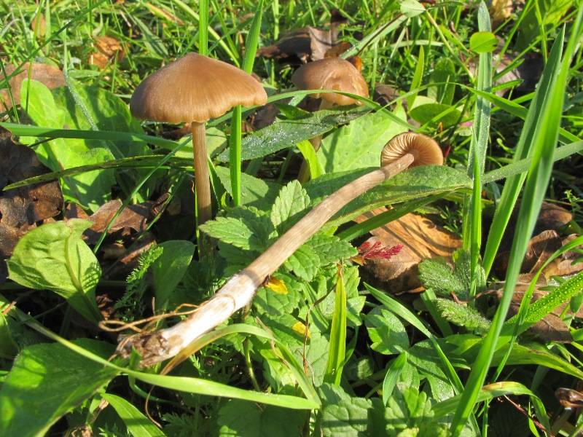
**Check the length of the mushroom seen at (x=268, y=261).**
approximately 8.3 cm

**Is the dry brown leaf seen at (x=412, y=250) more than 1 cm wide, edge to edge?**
yes

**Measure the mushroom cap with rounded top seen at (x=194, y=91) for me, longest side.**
approximately 3.1 cm

